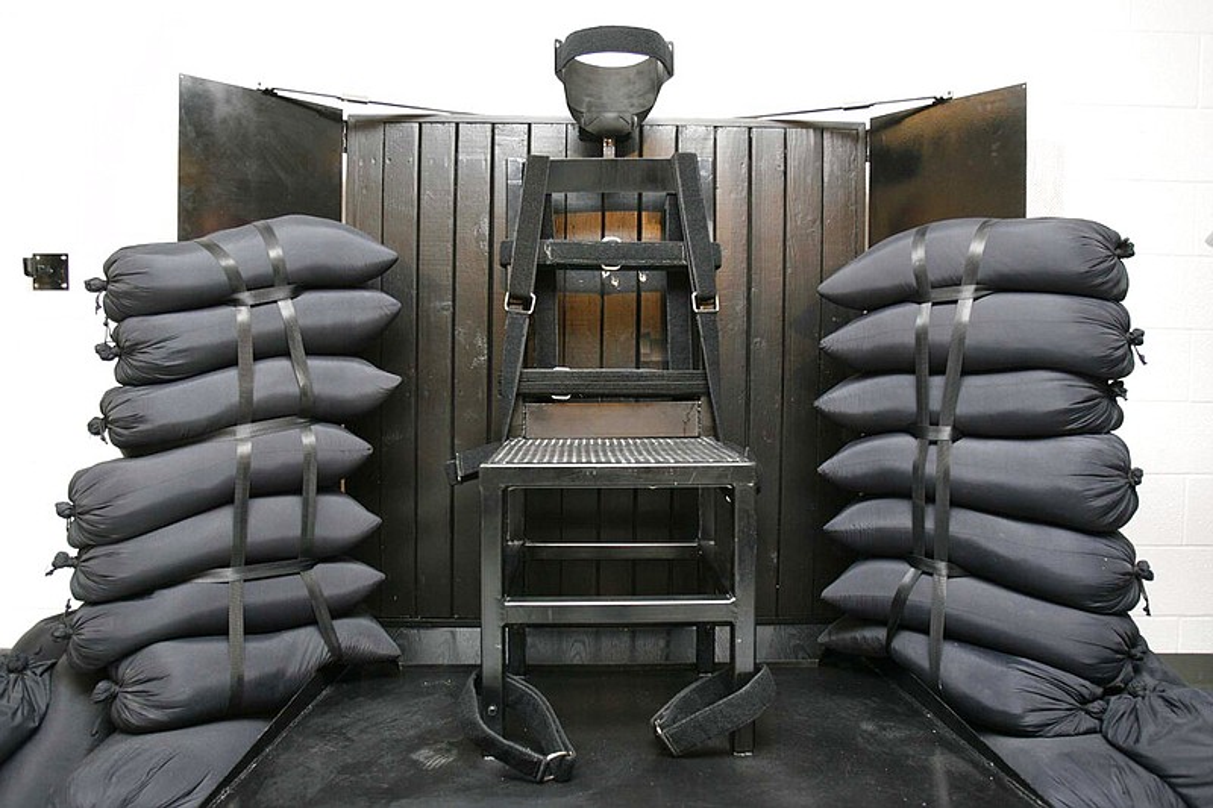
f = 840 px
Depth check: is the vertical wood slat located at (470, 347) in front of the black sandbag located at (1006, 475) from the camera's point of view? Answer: Nope.
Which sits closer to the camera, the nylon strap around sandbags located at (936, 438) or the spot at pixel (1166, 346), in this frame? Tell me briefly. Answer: The nylon strap around sandbags located at (936, 438).
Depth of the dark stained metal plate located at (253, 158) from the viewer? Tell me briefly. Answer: Close to 193 centimetres.
